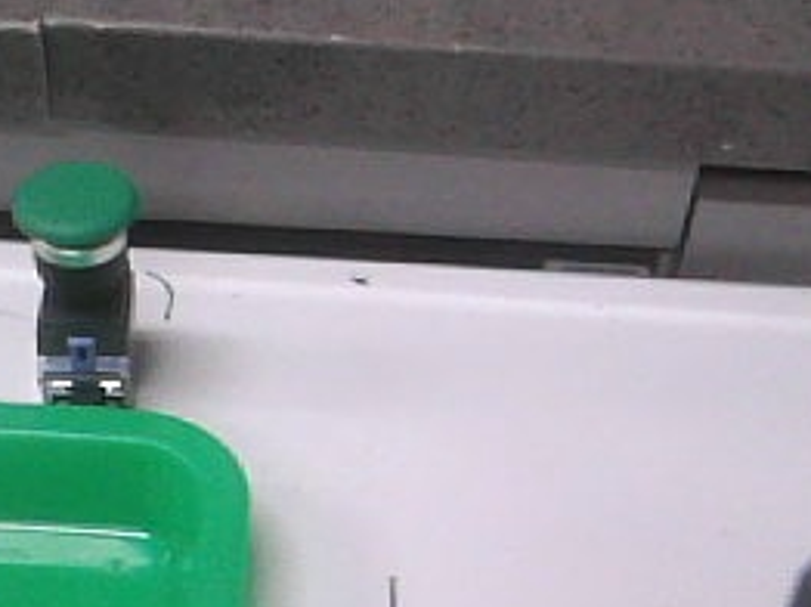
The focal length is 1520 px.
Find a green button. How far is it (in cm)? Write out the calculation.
Position in the image: (75, 205)
Opposite edges: (13, 205), (137, 205)
Size in the image = 137 - 13 = 124 px
Actual size ≈ 3.7 cm
Distance from the camera = focal length · actual size / size in the image = 1520 · 3.7 / 124 = 45.4 cm
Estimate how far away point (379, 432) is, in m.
0.493
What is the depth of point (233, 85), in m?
0.506
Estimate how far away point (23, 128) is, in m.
0.528
